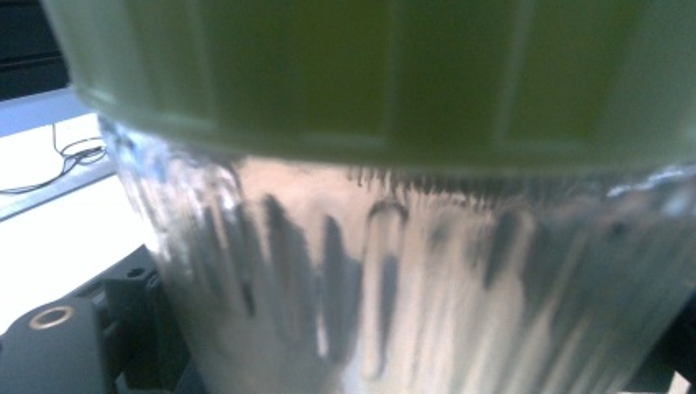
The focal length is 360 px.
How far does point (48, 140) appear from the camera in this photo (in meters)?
1.869

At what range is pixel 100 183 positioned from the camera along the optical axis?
44.8cm

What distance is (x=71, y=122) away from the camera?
1935 mm

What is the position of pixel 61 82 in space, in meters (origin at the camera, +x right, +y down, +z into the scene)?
(-0.185, -0.074, 0.228)

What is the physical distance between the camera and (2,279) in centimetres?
31.0

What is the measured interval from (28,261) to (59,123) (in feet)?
6.719

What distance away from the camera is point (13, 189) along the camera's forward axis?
1607 mm

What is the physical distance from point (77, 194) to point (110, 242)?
124mm

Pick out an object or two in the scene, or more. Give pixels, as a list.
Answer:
- ribbed glass (394, 279)
- lid (370, 68)

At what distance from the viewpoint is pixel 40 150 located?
72.38 inches

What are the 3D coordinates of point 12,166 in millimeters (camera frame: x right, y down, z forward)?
(-1631, -149, 1718)

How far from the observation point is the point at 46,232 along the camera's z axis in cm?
36.4

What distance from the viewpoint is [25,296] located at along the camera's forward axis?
29.5cm

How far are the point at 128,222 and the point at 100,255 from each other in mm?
52
